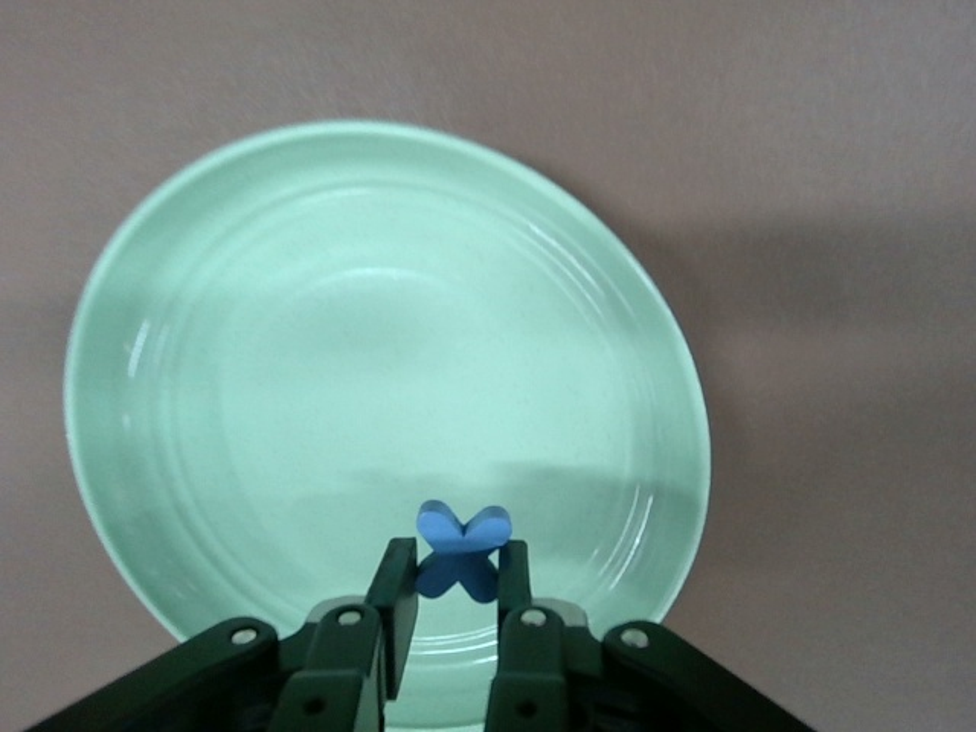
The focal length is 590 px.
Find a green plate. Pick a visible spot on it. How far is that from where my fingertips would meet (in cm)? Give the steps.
Where the fingertips would meet: pixel (455, 596), depth ≈ 16.4 cm
Green plate: pixel (357, 321), depth ≈ 19.0 cm
Ahead = object depth − fingertip depth = 19.0 − 16.4 = 2.6 cm
Right of the fingertips ≈ -3.3 cm
Down from the fingertips ≈ -7.9 cm
Total distance = √(ahead² + right² + down²) = √(2.6² + (-3.3)² + (-7.9)²) = 8.9 cm
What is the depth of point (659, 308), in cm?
15.3
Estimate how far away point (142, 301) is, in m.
0.186
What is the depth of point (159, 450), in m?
0.206
